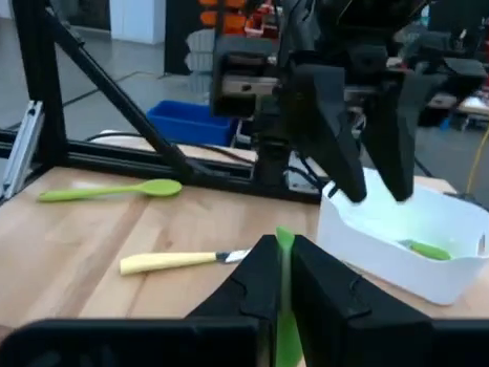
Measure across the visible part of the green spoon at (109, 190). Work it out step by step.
Real size ≈ 19.4 cm
Edge pixels: (42, 193), (181, 187)
Apparent size = √((181 − 42)² + (193 − 187)²) = 139 px
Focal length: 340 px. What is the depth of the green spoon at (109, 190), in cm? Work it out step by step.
Depth = focal length × real size ÷ apparent size = 340 × 19.4 ÷ 139 = 47.5 cm
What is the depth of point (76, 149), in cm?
59.7
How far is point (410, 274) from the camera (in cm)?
39.2
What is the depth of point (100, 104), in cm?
324.8
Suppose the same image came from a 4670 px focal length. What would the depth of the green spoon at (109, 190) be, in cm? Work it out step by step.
Depth = focal length × real size ÷ apparent size = 4670 × 19.4 ÷ 139 = 651.8 cm
